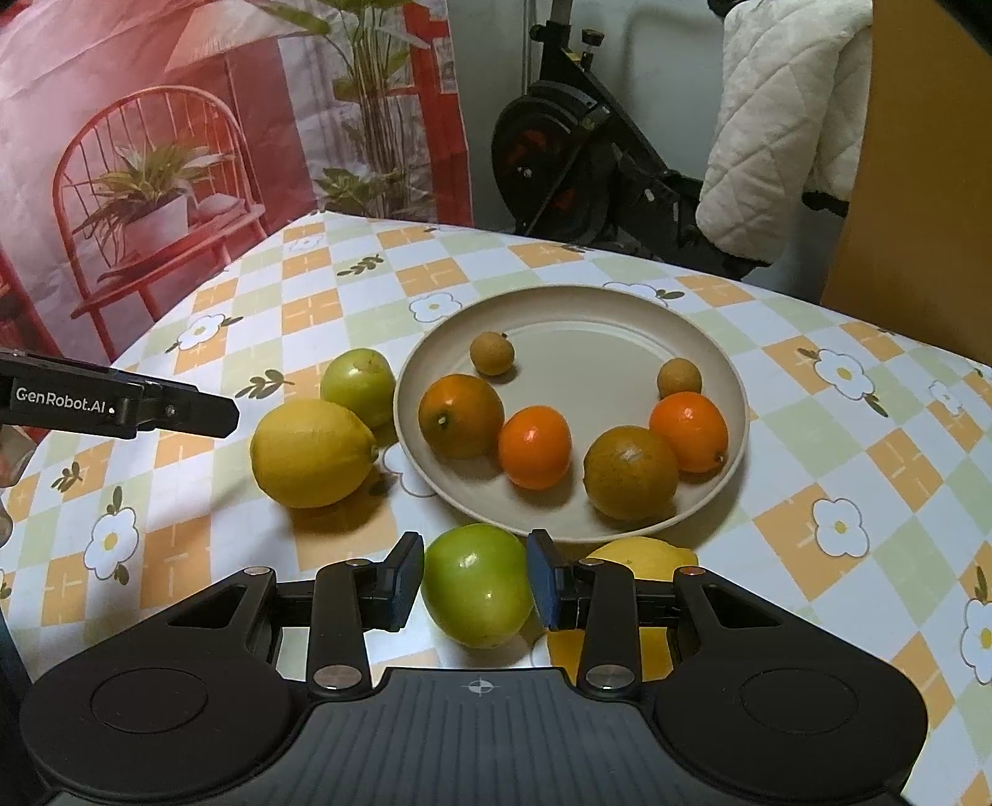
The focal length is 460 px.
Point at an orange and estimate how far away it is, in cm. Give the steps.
Pixel: (535, 438)
Edges: (534, 406), (534, 490)
Span in pixels = 490 - 406 = 84 px
Real span ≈ 4.0 cm
Depth = focal length × real span / span in pixels = 460 × 4.0 / 84 = 21.9 cm
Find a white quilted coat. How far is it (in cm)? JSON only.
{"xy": [780, 129], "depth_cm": 43.9}
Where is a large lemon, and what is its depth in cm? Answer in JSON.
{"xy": [315, 451], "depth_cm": 20.9}
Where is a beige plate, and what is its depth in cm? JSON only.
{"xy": [594, 348], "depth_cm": 29.5}
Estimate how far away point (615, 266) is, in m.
0.382
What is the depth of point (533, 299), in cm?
31.3
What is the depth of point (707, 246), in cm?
86.2
